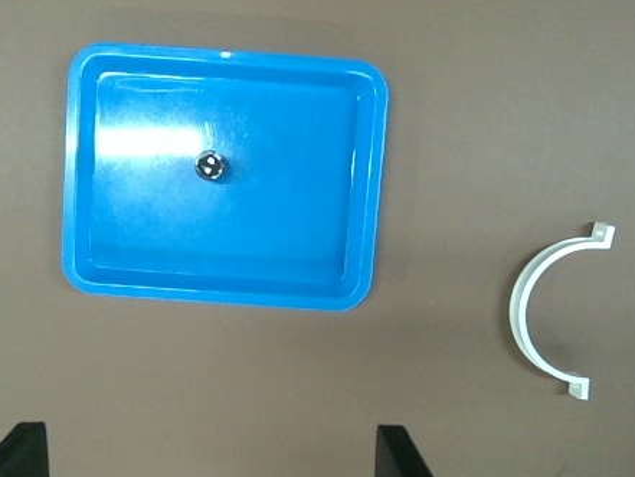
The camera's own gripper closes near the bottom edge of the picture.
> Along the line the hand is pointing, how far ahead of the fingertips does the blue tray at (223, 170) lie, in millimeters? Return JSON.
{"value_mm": 415}
